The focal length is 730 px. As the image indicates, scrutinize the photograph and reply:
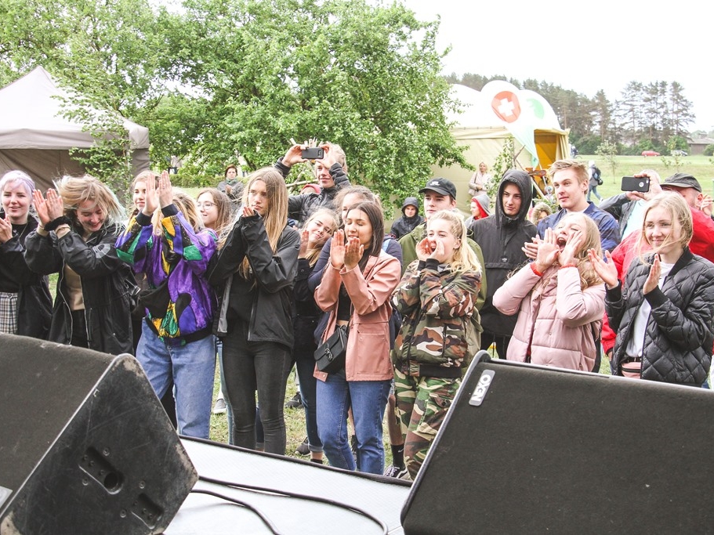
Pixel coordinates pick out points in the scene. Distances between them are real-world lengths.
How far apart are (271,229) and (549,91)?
44.3m

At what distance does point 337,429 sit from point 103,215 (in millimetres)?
1696

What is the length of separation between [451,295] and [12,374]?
1.85 metres

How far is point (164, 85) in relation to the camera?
12.8 meters

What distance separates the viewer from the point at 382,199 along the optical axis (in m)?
11.2

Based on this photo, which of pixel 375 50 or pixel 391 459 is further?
pixel 375 50

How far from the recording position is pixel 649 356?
3.21m

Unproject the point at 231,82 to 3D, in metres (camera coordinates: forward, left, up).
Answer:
(12.17, 2.08, 3.07)

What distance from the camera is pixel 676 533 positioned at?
1399mm

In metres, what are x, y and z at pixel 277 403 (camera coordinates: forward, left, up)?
(3.58, 0.39, -0.67)

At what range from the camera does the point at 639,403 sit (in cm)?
158

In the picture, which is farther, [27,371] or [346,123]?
[346,123]

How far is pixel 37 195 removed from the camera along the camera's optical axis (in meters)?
3.74

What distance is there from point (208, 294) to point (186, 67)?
9915 mm

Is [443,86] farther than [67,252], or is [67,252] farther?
[443,86]

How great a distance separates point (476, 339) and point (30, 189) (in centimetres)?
256

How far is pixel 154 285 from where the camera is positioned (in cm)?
369

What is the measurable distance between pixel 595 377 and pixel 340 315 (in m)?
2.02

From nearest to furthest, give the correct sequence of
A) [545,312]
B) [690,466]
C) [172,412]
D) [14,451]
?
1. [690,466]
2. [14,451]
3. [545,312]
4. [172,412]

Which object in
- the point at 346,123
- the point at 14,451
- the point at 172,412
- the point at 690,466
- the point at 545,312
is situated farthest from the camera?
the point at 346,123

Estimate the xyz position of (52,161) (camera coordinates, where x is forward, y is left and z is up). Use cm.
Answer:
(1269, 525, 182)

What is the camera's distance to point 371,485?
240 centimetres

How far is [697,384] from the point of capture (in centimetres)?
319
